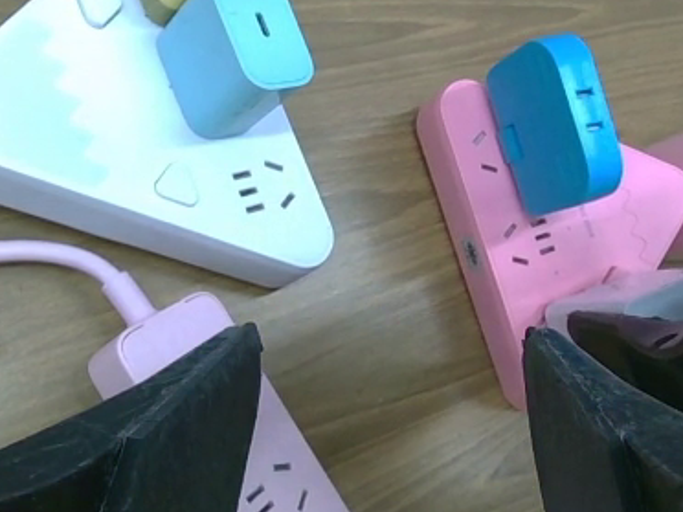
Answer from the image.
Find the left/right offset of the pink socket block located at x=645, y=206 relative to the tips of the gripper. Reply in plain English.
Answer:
Roughly 11.0 cm to the right for the pink socket block located at x=645, y=206.
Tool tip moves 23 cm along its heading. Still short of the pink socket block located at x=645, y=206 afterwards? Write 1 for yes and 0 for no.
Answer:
0
